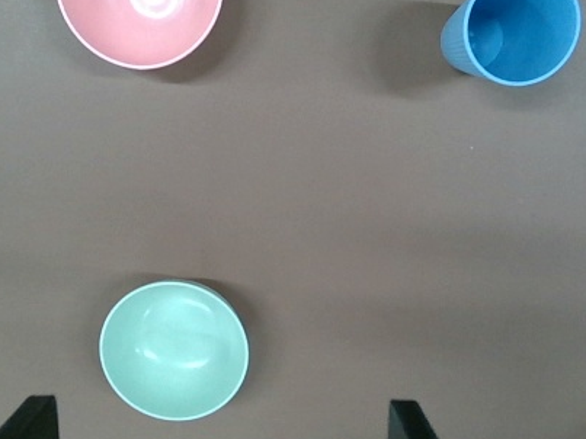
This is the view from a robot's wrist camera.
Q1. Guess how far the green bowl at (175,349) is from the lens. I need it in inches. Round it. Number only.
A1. 22

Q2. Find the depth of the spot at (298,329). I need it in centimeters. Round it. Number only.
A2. 56

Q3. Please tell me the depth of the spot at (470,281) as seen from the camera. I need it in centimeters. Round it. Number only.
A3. 55

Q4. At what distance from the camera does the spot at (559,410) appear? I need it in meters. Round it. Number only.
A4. 0.59

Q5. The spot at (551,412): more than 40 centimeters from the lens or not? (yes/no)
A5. yes

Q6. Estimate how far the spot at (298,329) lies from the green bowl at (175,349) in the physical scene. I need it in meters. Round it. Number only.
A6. 0.12

